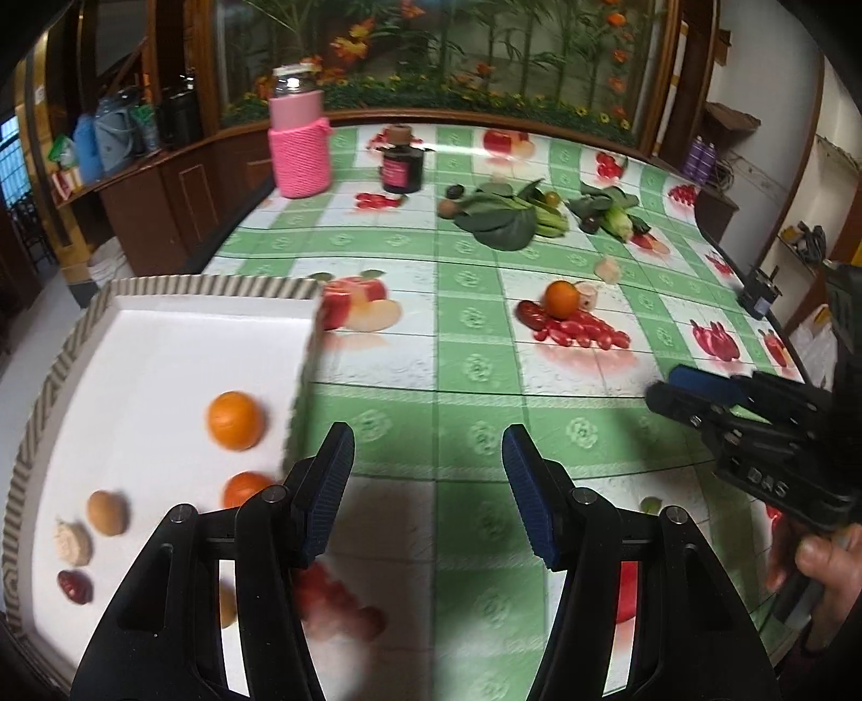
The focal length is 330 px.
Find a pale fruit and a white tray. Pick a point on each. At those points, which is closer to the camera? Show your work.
Pale fruit: at (378, 315), depth ~ 25.2 cm
White tray: at (172, 371), depth ~ 19.1 cm
Depths: 19.1 < 25.2
Answer: white tray
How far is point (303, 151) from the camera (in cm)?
33.9
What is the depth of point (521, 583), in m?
0.14
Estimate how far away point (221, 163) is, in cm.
98.3
